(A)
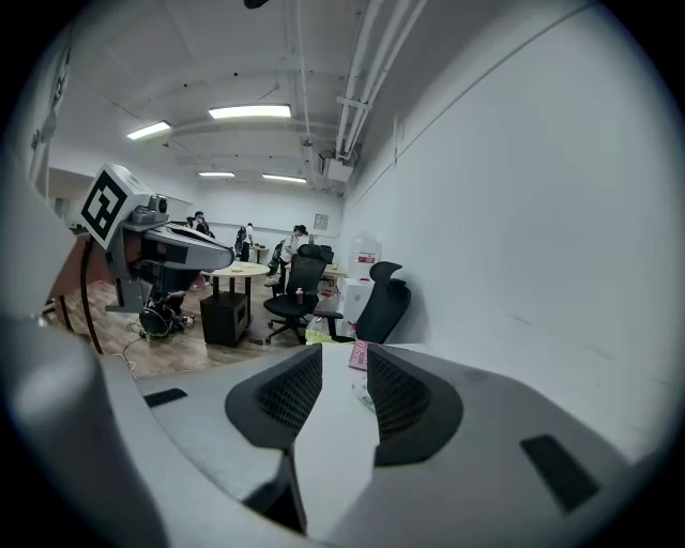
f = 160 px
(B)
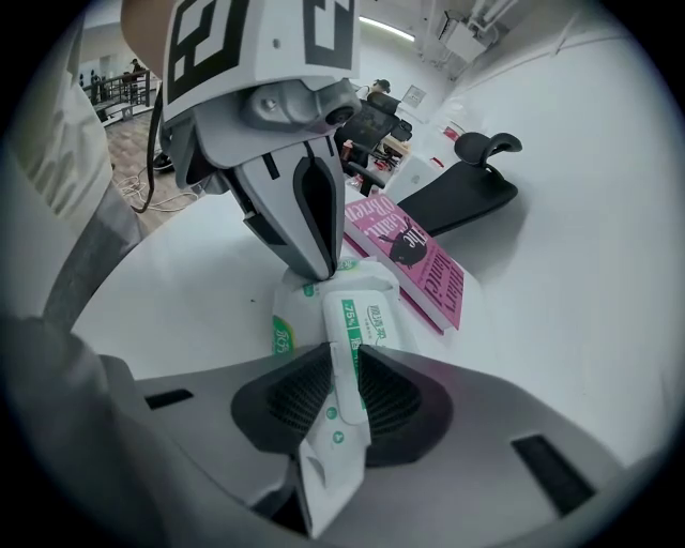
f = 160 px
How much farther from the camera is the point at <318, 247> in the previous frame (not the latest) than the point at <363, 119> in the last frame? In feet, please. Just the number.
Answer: 3.1
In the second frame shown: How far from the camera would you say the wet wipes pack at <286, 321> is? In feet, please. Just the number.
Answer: 0.4
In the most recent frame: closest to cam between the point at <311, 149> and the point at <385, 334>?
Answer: point at <311, 149>
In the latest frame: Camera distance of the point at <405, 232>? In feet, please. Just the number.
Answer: 0.9
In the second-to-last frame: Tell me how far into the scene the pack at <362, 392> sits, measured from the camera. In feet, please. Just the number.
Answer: 1.3
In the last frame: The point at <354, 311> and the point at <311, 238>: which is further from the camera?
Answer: point at <354, 311>
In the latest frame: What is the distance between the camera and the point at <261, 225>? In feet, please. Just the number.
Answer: 0.3
